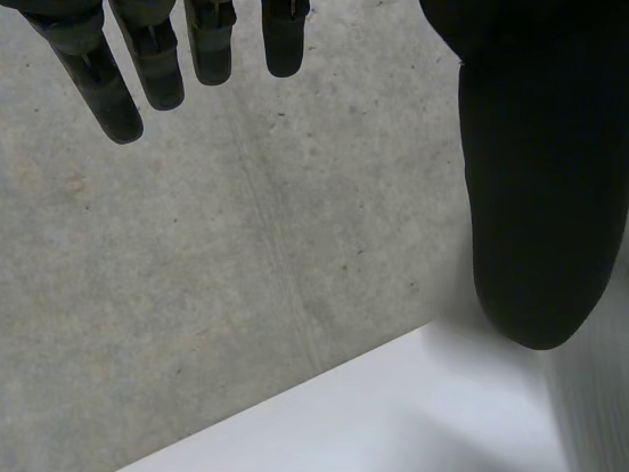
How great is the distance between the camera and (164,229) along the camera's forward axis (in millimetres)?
667

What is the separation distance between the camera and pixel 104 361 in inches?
25.10

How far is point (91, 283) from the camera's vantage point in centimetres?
63.2

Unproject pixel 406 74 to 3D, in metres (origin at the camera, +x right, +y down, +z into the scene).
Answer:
(0.163, -0.288, 0.807)

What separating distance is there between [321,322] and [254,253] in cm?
16.4

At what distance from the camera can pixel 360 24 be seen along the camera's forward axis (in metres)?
0.777

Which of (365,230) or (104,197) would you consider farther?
(365,230)

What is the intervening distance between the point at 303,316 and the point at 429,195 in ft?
1.044

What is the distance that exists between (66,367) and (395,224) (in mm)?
570

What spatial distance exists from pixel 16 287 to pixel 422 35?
2.545 ft

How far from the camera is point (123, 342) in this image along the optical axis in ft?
2.121

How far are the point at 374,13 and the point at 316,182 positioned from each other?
31.8 centimetres

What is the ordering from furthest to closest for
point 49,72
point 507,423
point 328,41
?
point 328,41, point 49,72, point 507,423

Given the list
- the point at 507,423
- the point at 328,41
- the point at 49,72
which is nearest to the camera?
the point at 507,423

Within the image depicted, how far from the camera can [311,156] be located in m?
0.747

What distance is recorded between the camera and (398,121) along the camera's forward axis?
802 mm

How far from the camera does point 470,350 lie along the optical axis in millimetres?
683

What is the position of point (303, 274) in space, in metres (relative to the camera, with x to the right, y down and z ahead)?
(-0.019, 0.064, 0.743)

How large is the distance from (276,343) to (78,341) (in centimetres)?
29.5

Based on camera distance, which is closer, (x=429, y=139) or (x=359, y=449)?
(x=359, y=449)

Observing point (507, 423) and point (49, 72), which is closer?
point (507, 423)

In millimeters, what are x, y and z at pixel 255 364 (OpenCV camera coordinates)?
(-95, 207, 715)

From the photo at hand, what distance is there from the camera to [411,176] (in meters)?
0.812
